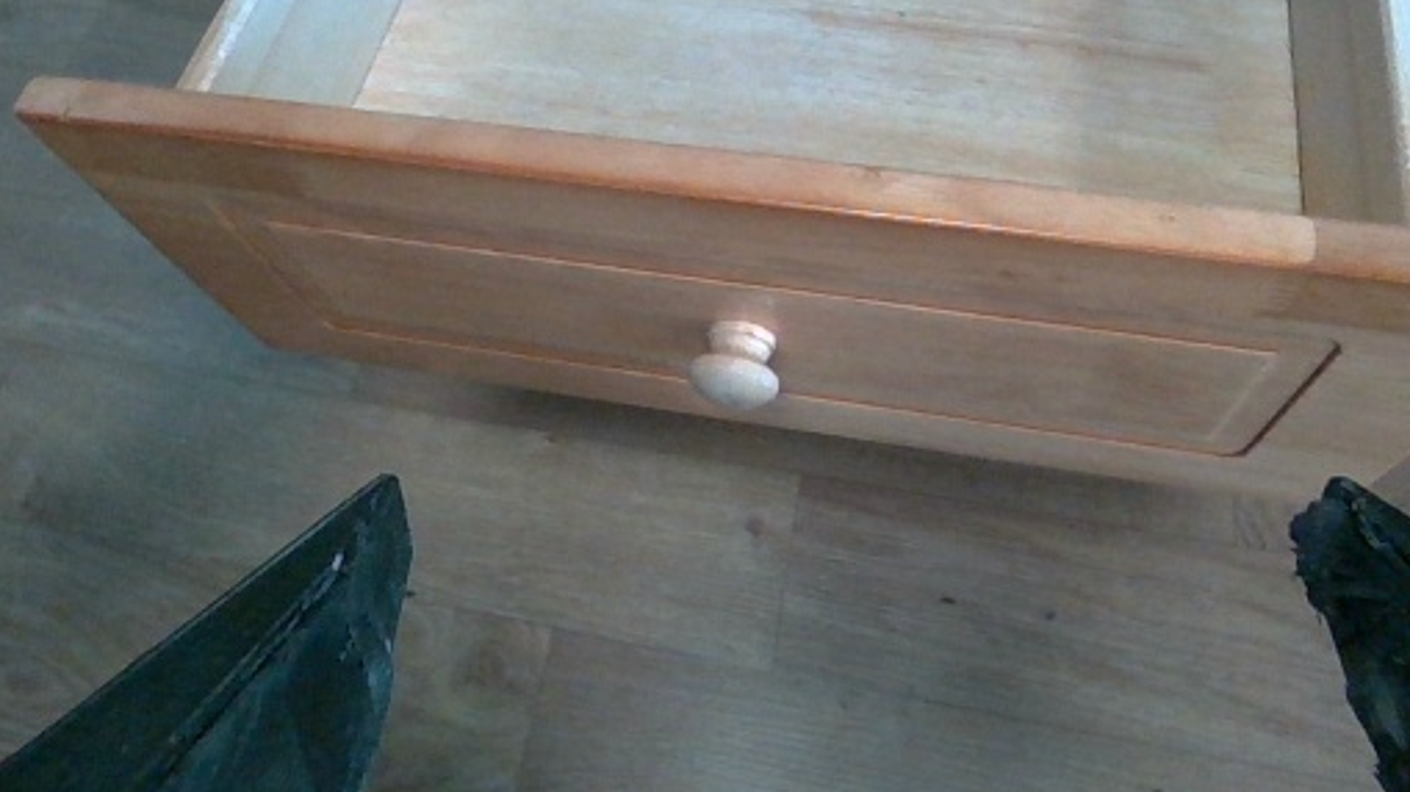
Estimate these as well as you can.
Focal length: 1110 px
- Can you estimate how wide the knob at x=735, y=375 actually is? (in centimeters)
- 2.2 cm.
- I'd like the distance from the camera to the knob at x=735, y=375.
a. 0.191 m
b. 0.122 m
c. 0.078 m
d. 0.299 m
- d. 0.299 m
